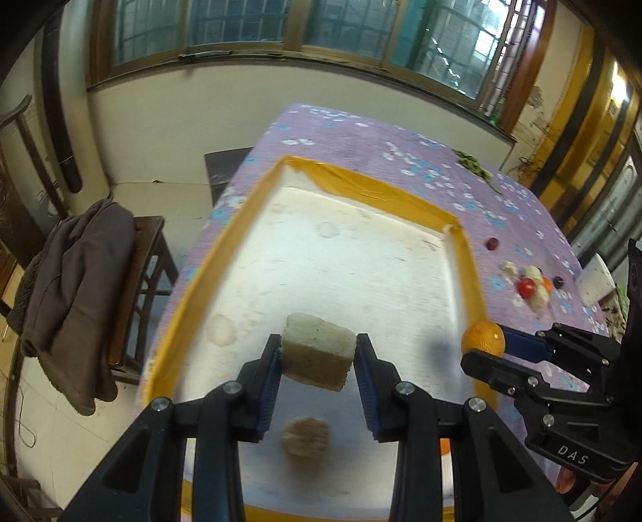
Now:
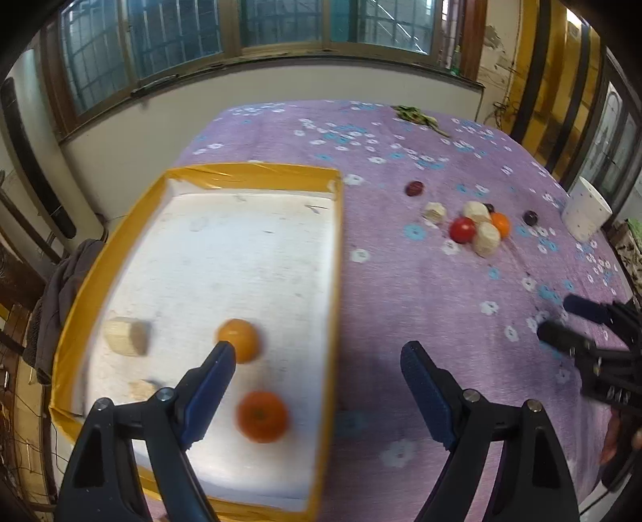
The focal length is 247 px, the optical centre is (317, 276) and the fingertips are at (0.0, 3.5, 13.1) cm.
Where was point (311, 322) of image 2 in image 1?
[450, 352]
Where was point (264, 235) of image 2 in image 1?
[398, 262]
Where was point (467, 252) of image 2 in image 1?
[526, 306]
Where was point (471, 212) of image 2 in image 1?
[533, 275]
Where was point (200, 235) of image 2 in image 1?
[332, 244]
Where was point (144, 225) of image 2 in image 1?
[257, 212]
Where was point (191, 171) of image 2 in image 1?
[317, 167]
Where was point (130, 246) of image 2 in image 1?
[242, 234]
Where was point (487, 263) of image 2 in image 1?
[536, 316]
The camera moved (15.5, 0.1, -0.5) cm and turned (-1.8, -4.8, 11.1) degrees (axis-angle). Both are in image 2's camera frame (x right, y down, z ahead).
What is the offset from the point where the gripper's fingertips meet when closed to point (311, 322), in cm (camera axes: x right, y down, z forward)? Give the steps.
Match in image 1: (450, 352)
Lens distortion: too large to triangulate
Estimated depth: about 19.4 cm
Right of the camera = (x - centre x) * depth / focal length = (311 - 317) * 19.4 / 247 = -0.5 cm
Down from the camera = (y - centre y) * depth / focal length = (322 - 276) * 19.4 / 247 = 3.6 cm
From the fingertips = (right, down, depth) - fingertips = (-0.5, 3.6, 19.4) - (0.0, 3.5, 13.1) = (-0.5, 0.1, 6.3) cm
Between the fingers? no
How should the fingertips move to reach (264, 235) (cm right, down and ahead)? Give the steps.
Match in image 1: (398, 262)
Lens distortion: small
Corrected for the turn = (398, 262) rotated by (1.8, 4.8, -11.1) degrees = (417, 236)
Shift in x = 417 - 264 = 153 px
Pixels from centre = 417 - 317 = 100 px
Depth = (focal length * move right - pixels from centre * move ahead) / shift = (247 * 15.5 - 100 * (-0.5)) / 153 = (3828.5 - (-50)) / 153 = 3878.5 / 153 = 25.3 cm
Right of the camera = (x - centre x) * depth / focal length = (264 - 317) * 25.3 / 247 = -5.4 cm
Down from the camera = (y - centre y) * depth / focal length = (235 - 276) * 25.3 / 247 = -4.2 cm
From the fingertips = (right, down, depth) - fingertips = (-5.4, -4.2, 25.3) - (0.0, 3.5, 13.1) = (-5.4, -7.7, 12.2) cm
Between the fingers? no
